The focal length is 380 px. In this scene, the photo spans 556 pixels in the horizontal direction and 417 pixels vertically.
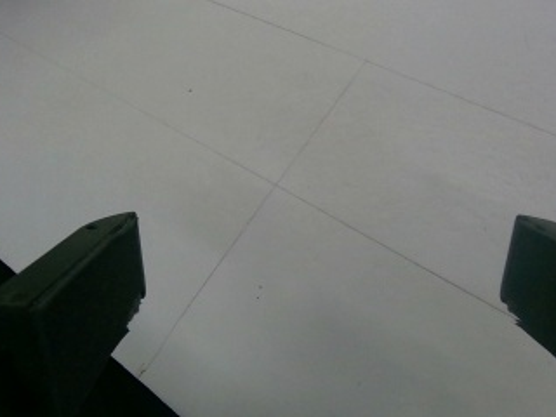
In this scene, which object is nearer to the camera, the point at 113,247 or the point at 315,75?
the point at 113,247

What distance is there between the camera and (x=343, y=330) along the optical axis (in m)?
0.162

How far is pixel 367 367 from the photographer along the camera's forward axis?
15.5cm

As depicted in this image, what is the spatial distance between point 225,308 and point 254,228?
0.132 ft

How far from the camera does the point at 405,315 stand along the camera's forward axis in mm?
161

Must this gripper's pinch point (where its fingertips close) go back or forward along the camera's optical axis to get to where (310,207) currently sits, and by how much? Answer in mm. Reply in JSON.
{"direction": "forward", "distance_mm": 75}

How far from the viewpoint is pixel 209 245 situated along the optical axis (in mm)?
187

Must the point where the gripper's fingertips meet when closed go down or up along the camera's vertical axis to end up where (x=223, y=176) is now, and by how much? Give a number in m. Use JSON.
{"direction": "up", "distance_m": 0.023}

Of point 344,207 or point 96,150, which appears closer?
point 344,207

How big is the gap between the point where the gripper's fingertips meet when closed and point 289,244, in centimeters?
7.0

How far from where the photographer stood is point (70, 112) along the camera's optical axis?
234 mm

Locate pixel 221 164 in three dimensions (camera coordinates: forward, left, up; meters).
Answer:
(0.204, 0.030, 0.024)

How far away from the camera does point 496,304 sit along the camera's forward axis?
157 mm

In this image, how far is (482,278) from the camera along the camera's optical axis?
16.2 centimetres

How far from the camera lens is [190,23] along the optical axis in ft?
0.816

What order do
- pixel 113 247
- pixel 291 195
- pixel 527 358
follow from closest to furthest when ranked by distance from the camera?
pixel 113 247 < pixel 527 358 < pixel 291 195

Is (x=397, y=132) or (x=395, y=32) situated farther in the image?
(x=395, y=32)

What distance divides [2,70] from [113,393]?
0.748ft

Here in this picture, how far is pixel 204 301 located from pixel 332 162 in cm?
9.3

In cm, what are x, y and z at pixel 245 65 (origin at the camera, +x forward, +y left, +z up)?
(22.8, 1.9, 8.7)

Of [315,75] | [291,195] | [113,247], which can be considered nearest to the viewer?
[113,247]

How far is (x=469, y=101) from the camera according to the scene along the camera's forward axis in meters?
0.196

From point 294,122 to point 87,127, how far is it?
124mm

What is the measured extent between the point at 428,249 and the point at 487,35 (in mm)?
134

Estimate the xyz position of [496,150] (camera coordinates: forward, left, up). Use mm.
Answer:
(184, -108, 29)

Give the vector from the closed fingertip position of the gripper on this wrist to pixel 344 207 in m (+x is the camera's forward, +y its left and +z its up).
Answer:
(0.072, -0.021, 0.007)

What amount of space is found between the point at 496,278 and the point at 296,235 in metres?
0.090
